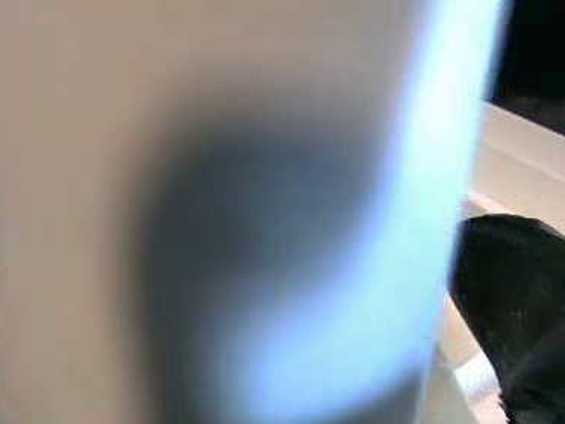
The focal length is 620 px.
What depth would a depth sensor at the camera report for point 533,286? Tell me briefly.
From the viewpoint of this photo, point 533,286 is 0.078 meters away.

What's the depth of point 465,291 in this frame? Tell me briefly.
In camera coordinates, point 465,291 has a depth of 0.090 meters.

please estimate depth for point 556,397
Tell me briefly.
The estimated depth of point 556,397 from the camera is 0.072 meters.

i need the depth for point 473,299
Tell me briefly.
Seen from the camera, point 473,299 lies at a depth of 0.089 meters.

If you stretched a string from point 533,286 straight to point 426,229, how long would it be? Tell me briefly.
A straight line from point 533,286 to point 426,229 would be 0.024 meters long.

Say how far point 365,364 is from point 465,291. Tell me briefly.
Point 465,291 lies at a distance from point 365,364 of about 0.033 meters.

